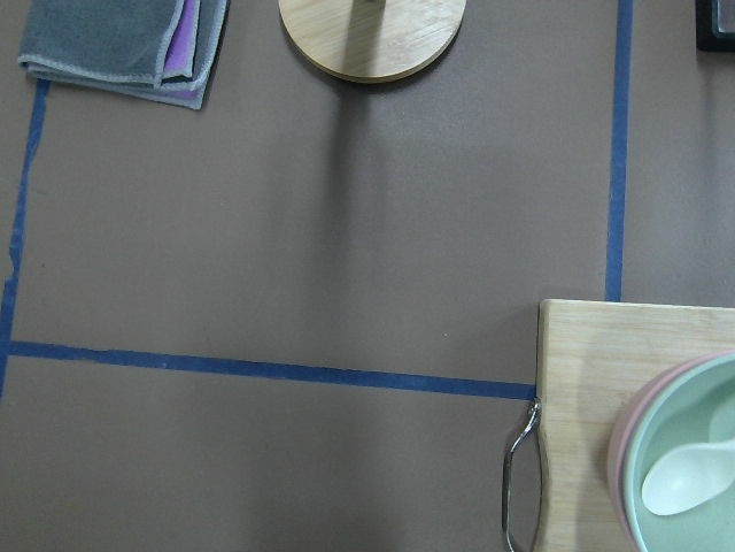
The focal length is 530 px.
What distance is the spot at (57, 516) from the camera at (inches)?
Roughly 13.6 inches from the viewpoint.
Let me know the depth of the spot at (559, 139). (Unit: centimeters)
Somewhere near 35.5 centimeters.
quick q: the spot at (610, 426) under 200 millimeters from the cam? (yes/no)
no
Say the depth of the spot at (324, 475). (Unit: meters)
Somewhere near 0.340 meters.
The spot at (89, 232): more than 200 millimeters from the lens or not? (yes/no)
yes
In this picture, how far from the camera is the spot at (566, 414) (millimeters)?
About 321 millimeters.
